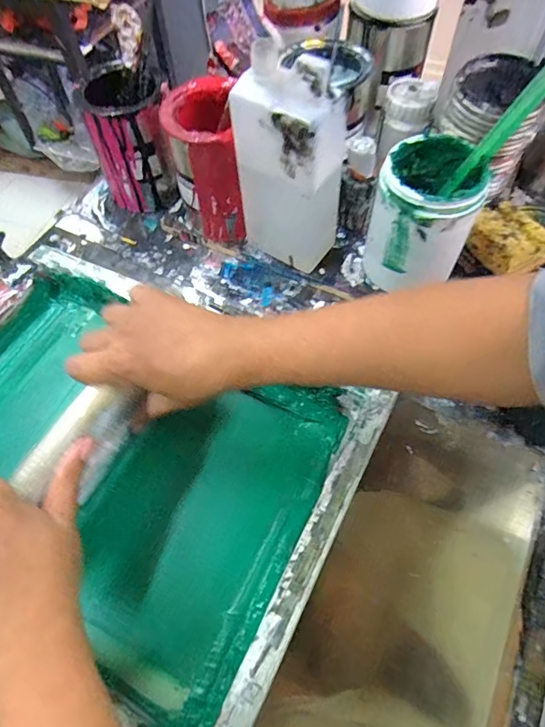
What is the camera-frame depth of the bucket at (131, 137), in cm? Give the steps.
Edges: (120, 61), (131, 213)
Physical span across the view ≈ 19.7 cm
Span in pixels = √((131 − 120)² + (213 − 61)²) = 152 px
Focal length ≈ 450 px
Distance = focal length × physical span / span in pixels = 450 × 19.7 / 152 = 58.3 cm
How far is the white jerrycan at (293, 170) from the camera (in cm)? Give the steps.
Edges: (271, 38), (271, 257)
Physical span across the view ≈ 22.3 cm
Span in pixels = 257 − 38 = 219 px
Distance = focal length × physical span / span in pixels = 450 × 22.3 / 219 = 45.8 cm
